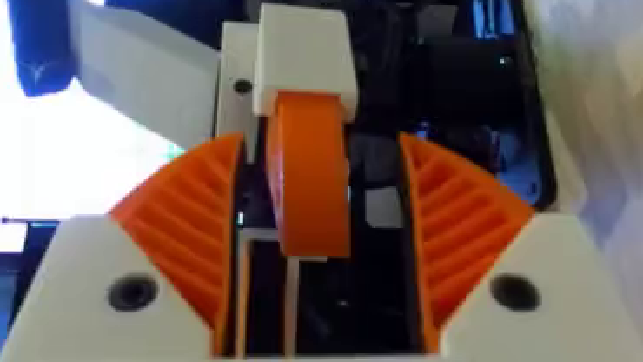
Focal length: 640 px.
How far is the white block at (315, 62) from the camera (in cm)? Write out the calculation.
Physical size ≈ 3.2 cm
Edge pixels: (257, 59), (353, 65)
Apparent size = sqrt((353 - 257)^2 + (65 - 59)^2) = 96 px
Depth = focal length * physical size / apparent size = 640 * 3.2 / 96 = 21.3 cm
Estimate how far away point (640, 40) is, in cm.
29.4
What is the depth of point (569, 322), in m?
0.11
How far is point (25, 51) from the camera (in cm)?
32.8
